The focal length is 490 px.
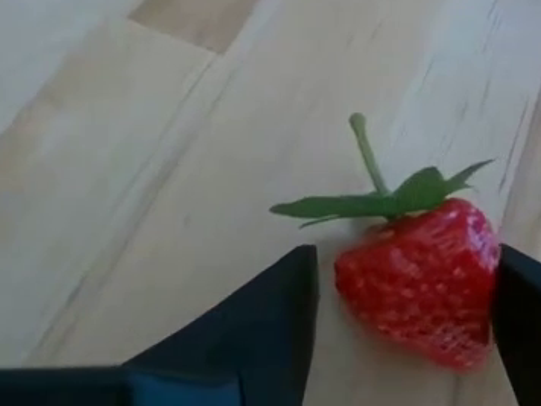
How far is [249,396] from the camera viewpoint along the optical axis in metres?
0.064

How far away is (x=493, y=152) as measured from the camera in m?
0.115

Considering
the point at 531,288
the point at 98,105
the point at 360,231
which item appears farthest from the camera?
the point at 98,105

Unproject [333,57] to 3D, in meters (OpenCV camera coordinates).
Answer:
(0.017, -0.039, 0.131)

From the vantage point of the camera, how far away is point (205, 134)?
0.126 metres

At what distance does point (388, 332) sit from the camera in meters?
0.091

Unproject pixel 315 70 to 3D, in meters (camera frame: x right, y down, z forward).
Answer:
(0.012, -0.035, 0.130)

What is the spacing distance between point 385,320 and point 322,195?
0.036 m

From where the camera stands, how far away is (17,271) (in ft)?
0.388

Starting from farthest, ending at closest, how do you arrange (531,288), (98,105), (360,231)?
(98,105), (360,231), (531,288)

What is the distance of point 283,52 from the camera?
0.133 m

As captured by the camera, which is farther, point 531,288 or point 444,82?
point 444,82

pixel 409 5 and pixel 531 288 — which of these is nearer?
pixel 531 288

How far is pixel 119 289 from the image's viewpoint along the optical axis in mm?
114

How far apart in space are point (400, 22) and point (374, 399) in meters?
0.097

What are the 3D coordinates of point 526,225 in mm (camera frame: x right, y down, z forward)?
(60, 6, 108)

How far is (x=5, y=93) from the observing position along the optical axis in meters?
0.137

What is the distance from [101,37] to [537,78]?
0.385ft

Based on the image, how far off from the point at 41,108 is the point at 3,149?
1.3 cm

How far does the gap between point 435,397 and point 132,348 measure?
0.062 meters

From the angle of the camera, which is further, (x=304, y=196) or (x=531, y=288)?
(x=304, y=196)

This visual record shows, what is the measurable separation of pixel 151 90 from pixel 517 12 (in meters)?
0.103

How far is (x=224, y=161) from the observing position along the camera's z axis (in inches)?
4.83
